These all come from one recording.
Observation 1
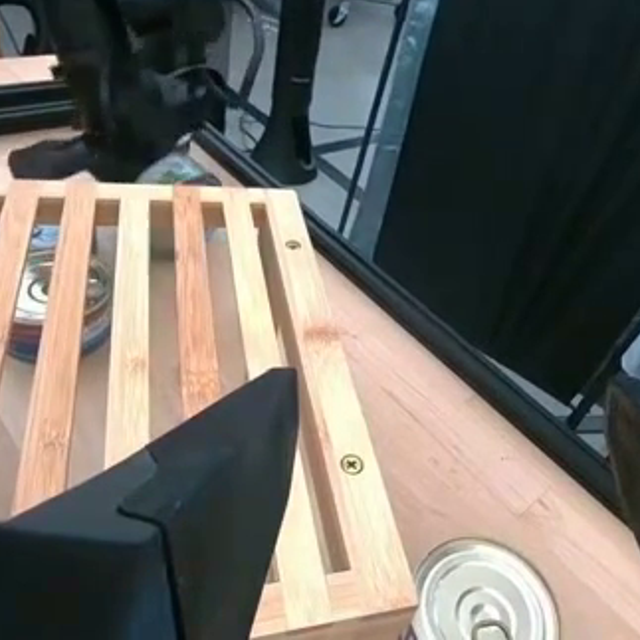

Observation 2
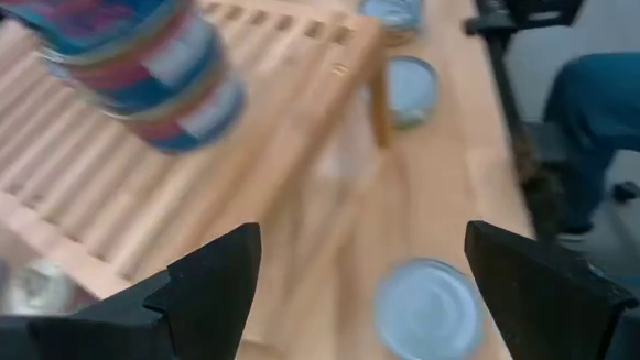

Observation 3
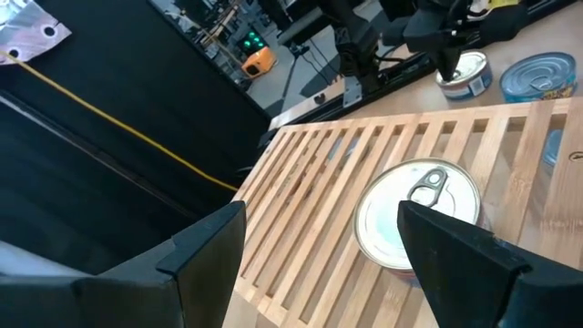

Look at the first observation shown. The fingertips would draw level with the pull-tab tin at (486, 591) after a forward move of 170 mm.
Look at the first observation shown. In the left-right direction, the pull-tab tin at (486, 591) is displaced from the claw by 36 mm to the right.
